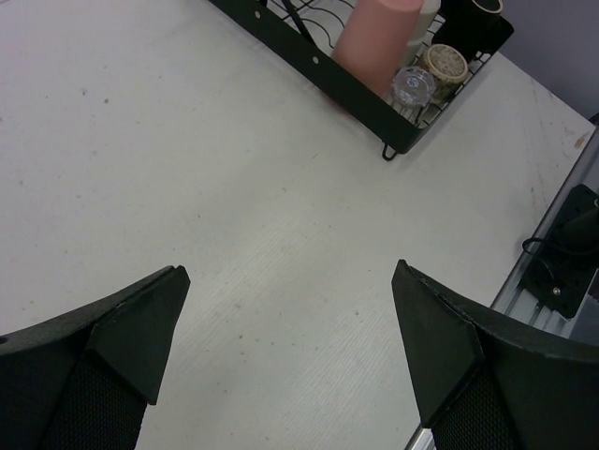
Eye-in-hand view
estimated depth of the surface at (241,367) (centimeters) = 35
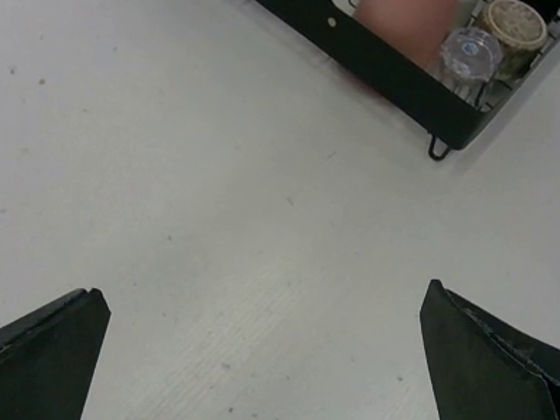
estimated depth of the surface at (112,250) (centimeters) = 41
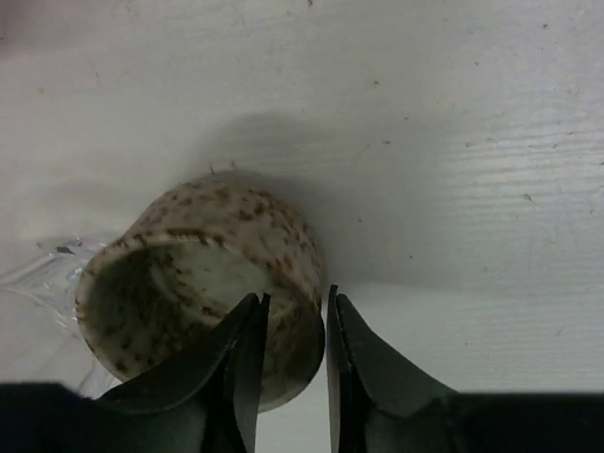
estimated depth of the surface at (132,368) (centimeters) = 14
